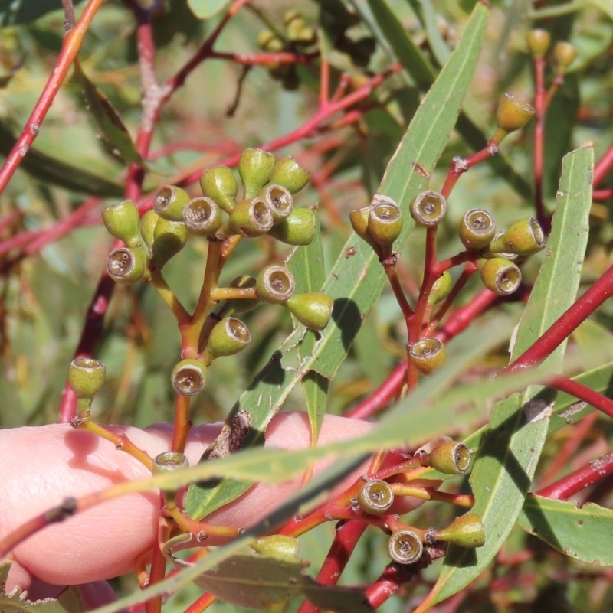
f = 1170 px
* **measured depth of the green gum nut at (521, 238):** 14.5 cm
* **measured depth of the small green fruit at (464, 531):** 14.8 cm
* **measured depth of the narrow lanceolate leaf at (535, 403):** 16.2 cm
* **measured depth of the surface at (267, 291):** 14.1 cm
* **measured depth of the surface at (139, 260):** 14.4 cm
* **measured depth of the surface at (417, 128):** 18.0 cm
